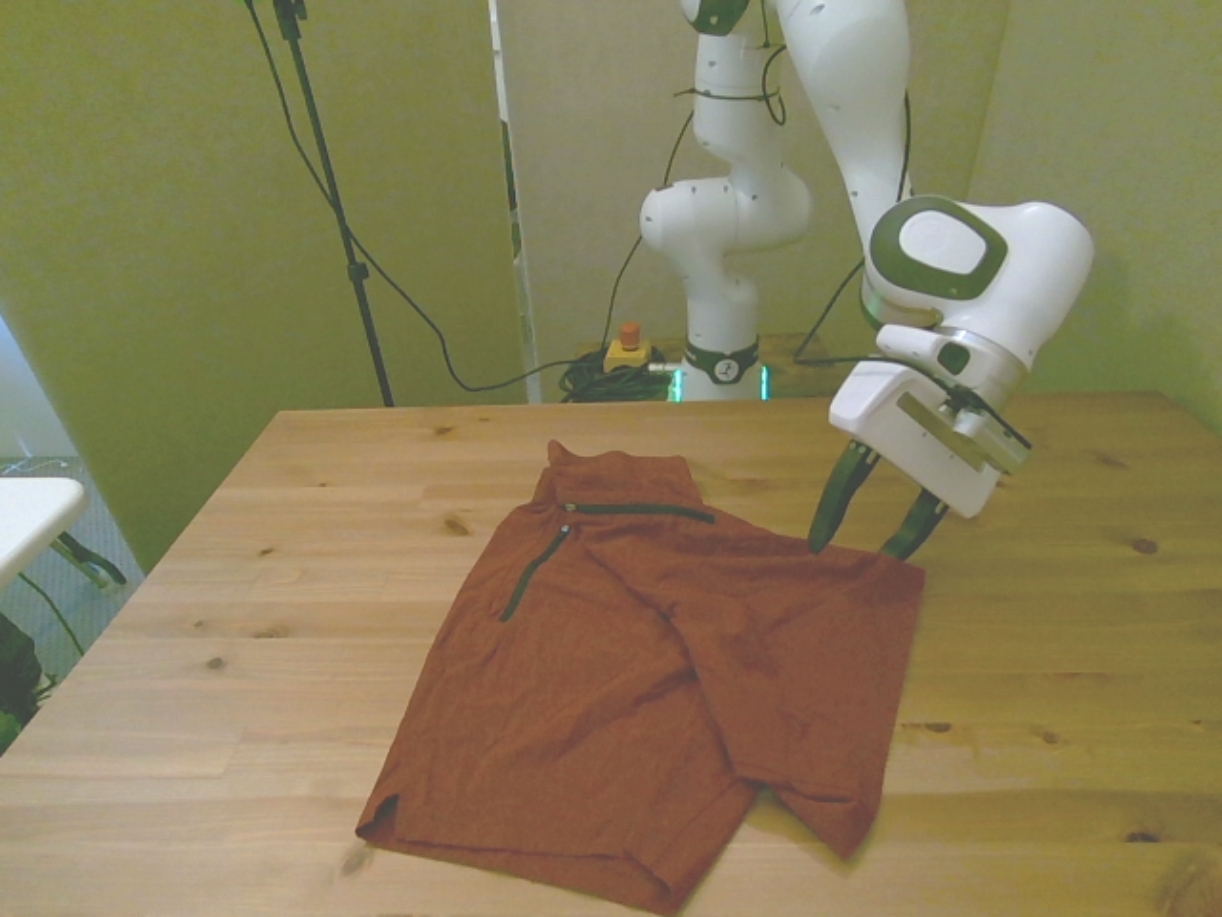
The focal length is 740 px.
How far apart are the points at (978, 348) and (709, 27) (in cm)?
47.3
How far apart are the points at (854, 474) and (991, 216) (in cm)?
24.8
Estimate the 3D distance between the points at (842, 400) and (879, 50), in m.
0.329
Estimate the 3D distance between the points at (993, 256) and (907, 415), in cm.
14.6
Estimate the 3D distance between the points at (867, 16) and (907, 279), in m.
0.242
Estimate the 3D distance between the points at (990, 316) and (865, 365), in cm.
11.1
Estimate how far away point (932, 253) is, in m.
0.622
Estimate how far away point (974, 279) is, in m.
0.613
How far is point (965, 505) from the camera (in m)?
0.683
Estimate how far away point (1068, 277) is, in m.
0.608
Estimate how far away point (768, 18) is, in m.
0.808
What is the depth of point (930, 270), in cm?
62.0
